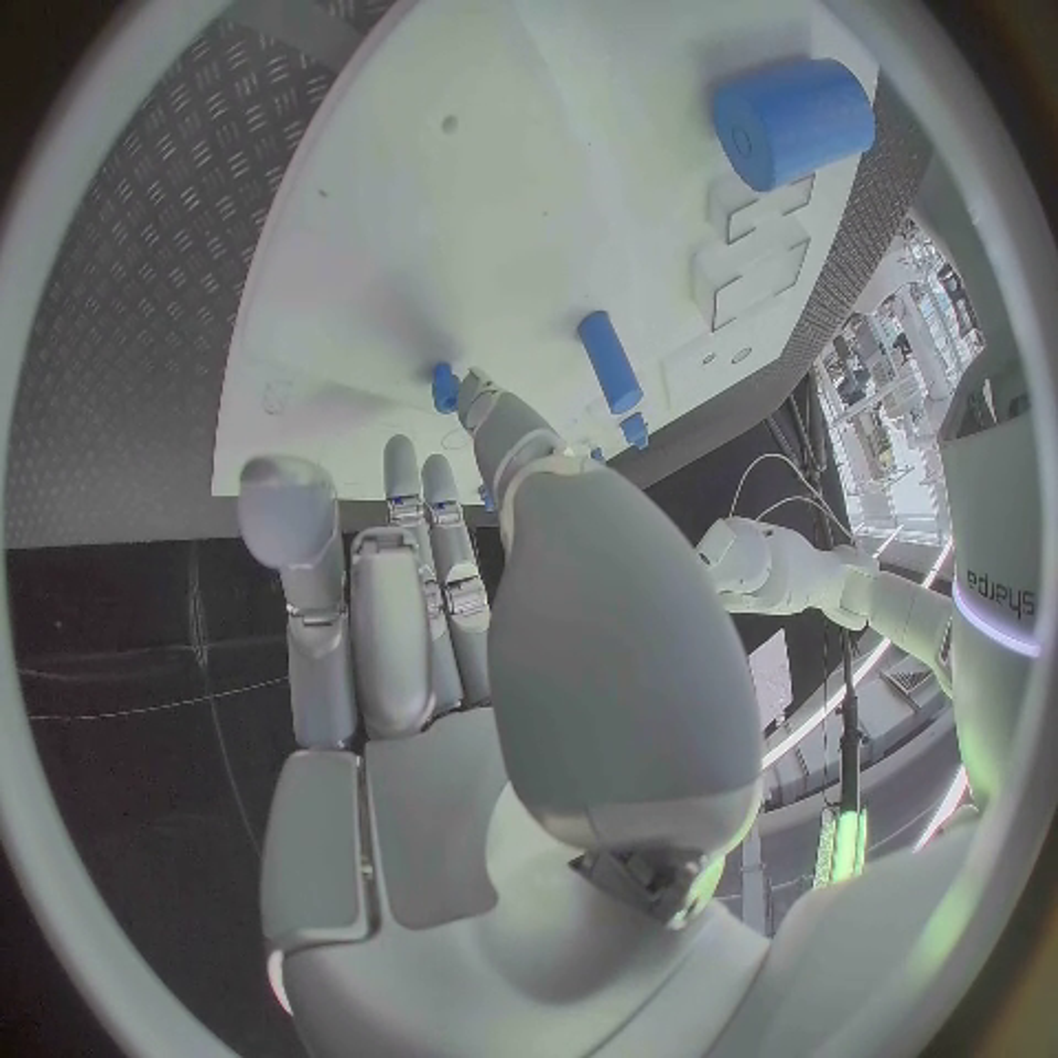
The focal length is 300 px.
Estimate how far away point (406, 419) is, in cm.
16.2
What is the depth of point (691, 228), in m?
0.098
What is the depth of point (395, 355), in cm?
11.9
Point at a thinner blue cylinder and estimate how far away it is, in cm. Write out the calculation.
Pixel: (622, 391)
Endpoints: (591, 316), (630, 409)
Apparent size = sqrt((630 - 591)^2 + (409 - 316)^2) = 101 px
True size: about 4.1 cm
Distance = focal length * true size / apparent size = 300 * 4.1 / 101 = 12.2 cm
